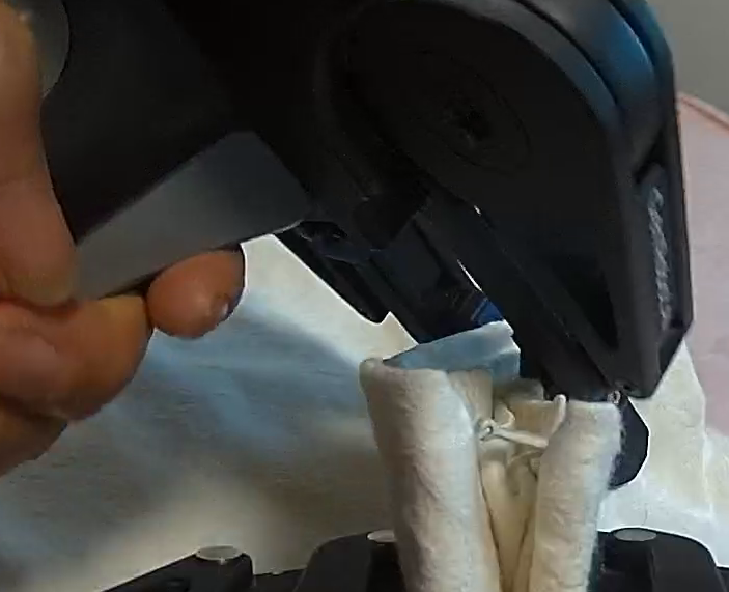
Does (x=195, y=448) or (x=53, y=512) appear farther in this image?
(x=195, y=448)

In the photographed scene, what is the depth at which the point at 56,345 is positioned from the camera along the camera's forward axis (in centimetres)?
10.9

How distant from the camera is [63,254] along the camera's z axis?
0.341 ft

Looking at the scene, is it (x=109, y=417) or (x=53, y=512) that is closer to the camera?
(x=53, y=512)

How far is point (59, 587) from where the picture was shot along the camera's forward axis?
0.17 meters

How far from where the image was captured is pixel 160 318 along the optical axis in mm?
125

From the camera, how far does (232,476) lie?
20.9 centimetres

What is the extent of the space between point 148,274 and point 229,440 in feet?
0.35

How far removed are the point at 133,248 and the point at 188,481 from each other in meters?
0.10

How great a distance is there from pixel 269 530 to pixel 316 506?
0.02 m

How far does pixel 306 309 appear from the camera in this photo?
28.5 centimetres

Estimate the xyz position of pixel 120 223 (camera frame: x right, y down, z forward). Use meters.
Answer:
(-0.038, -0.011, 0.115)

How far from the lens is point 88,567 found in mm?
173

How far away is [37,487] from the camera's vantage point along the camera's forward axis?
0.620 feet

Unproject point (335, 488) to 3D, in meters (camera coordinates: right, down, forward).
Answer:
(-0.009, 0.054, 0.214)

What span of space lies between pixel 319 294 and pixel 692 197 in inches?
12.37

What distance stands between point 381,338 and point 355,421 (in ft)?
0.15

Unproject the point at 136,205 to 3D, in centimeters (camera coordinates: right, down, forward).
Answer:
(-3.5, -1.4, 11.5)

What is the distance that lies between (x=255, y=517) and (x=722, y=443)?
15.7 centimetres

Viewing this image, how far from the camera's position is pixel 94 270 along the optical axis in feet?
0.38
